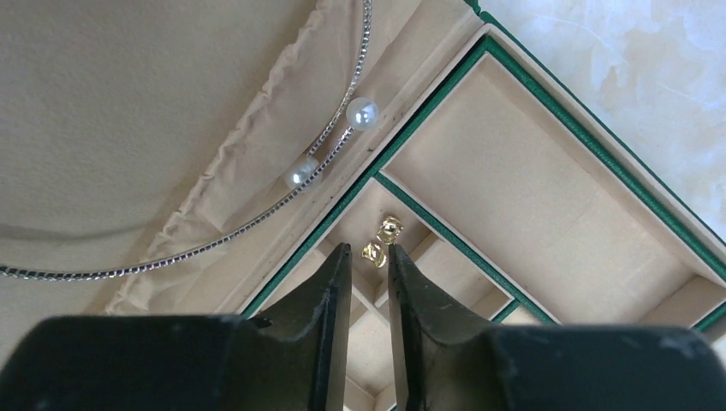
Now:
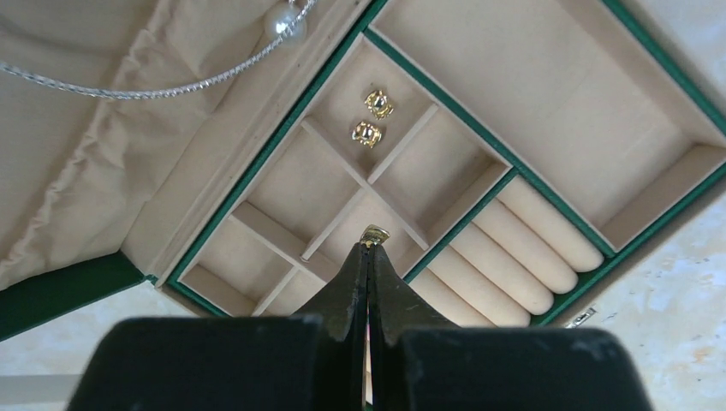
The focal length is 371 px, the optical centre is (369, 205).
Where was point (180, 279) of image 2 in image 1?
hidden
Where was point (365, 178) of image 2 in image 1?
[372, 302]
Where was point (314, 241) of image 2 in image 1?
hidden
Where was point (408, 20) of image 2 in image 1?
[416, 157]
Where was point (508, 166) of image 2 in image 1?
[509, 297]
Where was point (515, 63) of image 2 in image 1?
[517, 196]
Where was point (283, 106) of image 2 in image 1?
[297, 238]
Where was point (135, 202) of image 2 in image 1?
hidden
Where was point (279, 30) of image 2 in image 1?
[297, 180]
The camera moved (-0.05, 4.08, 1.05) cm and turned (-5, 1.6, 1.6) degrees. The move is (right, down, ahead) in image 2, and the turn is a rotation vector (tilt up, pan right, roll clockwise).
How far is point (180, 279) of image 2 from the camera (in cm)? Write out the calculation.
Match in image 1: hidden, so can't triangulate
Depth ≈ 17.8 cm
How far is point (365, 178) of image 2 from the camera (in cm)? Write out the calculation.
Match in image 1: (372, 302)
Lens distortion: small
Without the rotation = (372, 302) rotated by (5, -1.6, -1.6) degrees = (364, 268)
Shift in y = 268 − 178 = 90 px
Pixels from centre = 268 − 205 = 63 px
Depth = (focal length × move down − pixels from centre × move ahead) ÷ shift = (371 × 4.08 − 63 × 1.05) ÷ 90 = (1513.68 − 66.15) ÷ 90 = 1447.53 ÷ 90 = 16.1 cm
